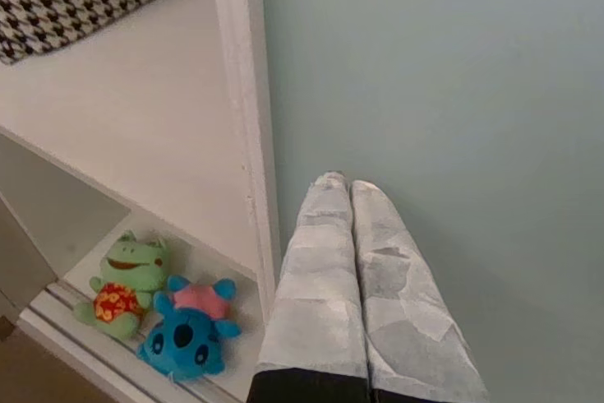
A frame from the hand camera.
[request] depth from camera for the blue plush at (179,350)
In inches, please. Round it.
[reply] about 33 in
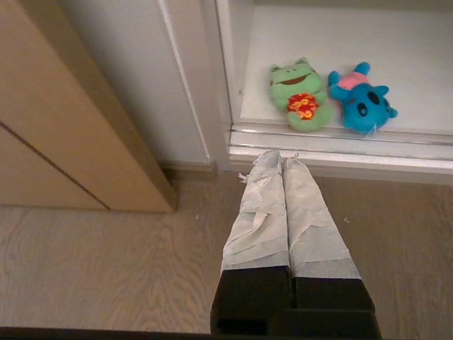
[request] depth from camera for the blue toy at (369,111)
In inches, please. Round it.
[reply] about 27 in
